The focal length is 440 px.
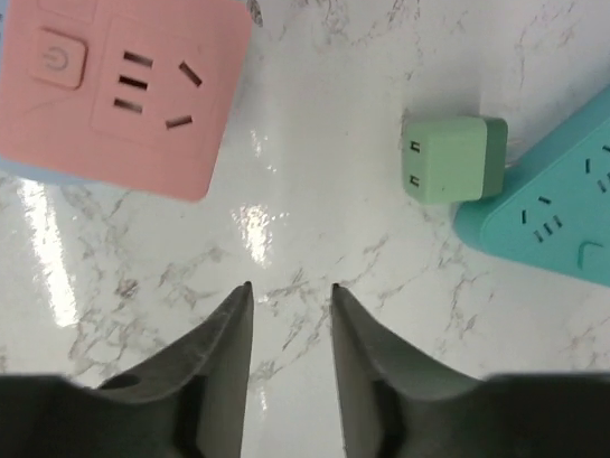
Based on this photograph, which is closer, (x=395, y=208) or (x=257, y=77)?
(x=257, y=77)

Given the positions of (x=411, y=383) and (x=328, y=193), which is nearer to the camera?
(x=411, y=383)

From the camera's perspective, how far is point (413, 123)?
0.23 metres

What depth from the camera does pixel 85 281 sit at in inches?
8.78

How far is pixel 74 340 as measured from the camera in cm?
23.2

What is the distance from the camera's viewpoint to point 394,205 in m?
0.25

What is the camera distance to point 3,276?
0.697ft

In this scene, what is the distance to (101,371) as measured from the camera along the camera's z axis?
241 mm

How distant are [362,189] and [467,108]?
0.07 meters

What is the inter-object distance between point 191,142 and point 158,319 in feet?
0.47

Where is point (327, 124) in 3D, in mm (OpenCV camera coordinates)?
(11, -53, 224)

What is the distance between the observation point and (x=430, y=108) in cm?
23.4

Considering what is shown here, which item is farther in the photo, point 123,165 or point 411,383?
point 123,165

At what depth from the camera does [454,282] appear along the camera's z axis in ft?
0.91

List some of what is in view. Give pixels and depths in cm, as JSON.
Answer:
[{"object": "green adapter", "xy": [450, 159], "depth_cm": 21.7}, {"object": "pink cube socket", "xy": [121, 77], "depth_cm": 11.8}, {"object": "teal power strip", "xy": [584, 189], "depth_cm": 23.2}]

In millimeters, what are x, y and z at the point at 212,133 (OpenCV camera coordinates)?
(-27, -28, 129)

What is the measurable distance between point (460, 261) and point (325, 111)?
0.13 metres

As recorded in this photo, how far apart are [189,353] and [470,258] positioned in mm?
223
